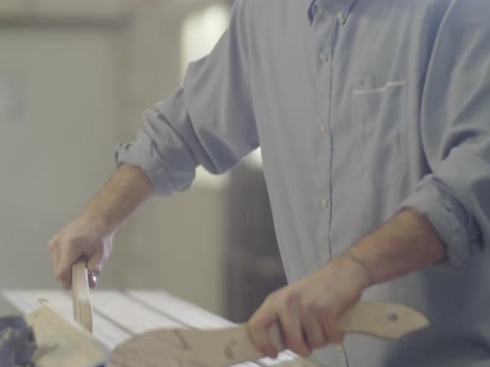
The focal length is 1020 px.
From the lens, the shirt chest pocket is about 4.0 ft away.
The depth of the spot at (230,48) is 4.8 ft.
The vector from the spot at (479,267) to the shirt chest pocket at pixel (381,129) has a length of 0.7 ft.
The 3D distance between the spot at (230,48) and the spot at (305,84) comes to 0.5 ft.
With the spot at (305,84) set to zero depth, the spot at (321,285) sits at -1.1 ft.
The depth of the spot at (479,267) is 3.9 ft.
